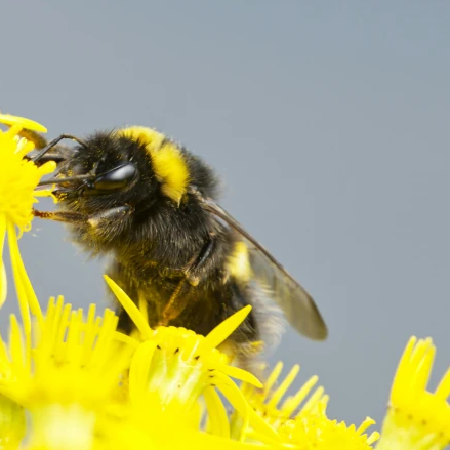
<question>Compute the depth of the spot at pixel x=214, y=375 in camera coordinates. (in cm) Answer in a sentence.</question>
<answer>The distance between the lens and the spot at pixel x=214, y=375 is 5.5 centimetres.</answer>
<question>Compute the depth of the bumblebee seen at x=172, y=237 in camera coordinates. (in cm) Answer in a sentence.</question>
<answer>The distance between the lens and the bumblebee seen at x=172, y=237 is 7.0 centimetres.</answer>
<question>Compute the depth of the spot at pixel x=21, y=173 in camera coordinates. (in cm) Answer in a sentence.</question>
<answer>The distance between the lens and the spot at pixel x=21, y=173 is 5.7 centimetres.</answer>
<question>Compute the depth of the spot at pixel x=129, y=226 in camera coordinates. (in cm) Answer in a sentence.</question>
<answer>The distance between the lens and the spot at pixel x=129, y=226 is 6.8 centimetres.</answer>
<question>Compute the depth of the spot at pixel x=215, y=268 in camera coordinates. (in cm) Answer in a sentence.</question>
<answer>The distance between the lens and the spot at pixel x=215, y=268 is 7.1 centimetres.</answer>
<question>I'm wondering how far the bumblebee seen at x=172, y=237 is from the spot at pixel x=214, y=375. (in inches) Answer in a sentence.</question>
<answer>The estimated distance from the bumblebee seen at x=172, y=237 to the spot at pixel x=214, y=375 is 0.6 inches.</answer>
